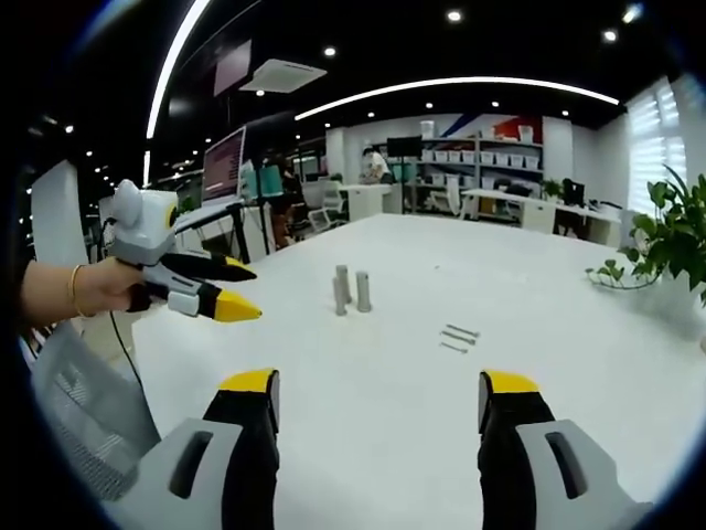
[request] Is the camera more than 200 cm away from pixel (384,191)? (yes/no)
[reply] yes
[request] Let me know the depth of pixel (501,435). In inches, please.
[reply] 2.9 in
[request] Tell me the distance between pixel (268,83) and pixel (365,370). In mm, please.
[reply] 3924 mm
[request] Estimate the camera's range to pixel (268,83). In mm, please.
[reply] 2438 mm
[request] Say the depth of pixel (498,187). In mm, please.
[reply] 4441 mm
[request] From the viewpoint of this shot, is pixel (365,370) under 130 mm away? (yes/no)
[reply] no
